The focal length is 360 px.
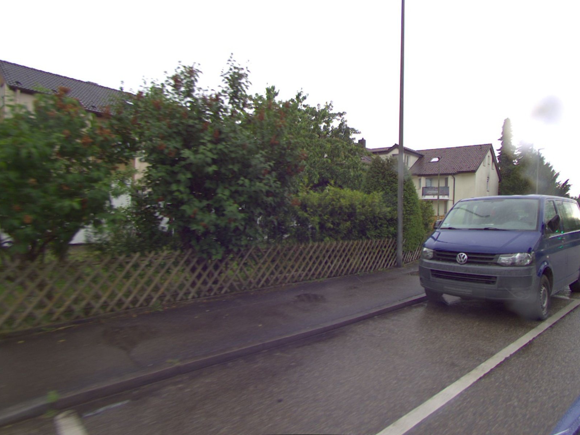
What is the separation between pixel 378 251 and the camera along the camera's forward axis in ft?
30.8

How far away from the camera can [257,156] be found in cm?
681

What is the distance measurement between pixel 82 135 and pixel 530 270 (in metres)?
6.95

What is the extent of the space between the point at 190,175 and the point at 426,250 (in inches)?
169

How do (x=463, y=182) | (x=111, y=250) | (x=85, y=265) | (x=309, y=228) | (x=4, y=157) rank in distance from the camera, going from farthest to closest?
1. (x=463, y=182)
2. (x=309, y=228)
3. (x=111, y=250)
4. (x=85, y=265)
5. (x=4, y=157)

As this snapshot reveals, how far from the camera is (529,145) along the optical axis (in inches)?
1838

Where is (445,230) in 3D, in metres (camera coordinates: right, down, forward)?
(2.79, 0.22, 6.33)

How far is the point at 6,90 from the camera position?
169 inches

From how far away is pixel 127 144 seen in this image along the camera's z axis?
20.8 feet

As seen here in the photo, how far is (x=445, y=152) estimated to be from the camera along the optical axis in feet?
143

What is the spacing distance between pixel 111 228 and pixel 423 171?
135 feet

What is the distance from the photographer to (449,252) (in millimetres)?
5655

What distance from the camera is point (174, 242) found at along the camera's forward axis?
6.42m

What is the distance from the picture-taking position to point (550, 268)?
5505 millimetres

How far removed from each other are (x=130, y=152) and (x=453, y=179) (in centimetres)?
3937

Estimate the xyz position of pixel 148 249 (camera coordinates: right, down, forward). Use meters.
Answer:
(-2.28, 0.50, 5.95)

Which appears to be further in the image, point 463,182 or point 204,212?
point 463,182

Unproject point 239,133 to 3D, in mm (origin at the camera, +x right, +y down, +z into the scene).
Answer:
(-866, -1389, 6205)

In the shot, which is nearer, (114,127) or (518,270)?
(518,270)

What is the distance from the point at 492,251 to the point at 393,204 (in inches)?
194

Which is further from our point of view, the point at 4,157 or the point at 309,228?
the point at 309,228

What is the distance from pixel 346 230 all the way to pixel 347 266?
44.3 inches

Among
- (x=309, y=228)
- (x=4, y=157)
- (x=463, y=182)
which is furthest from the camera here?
(x=463, y=182)
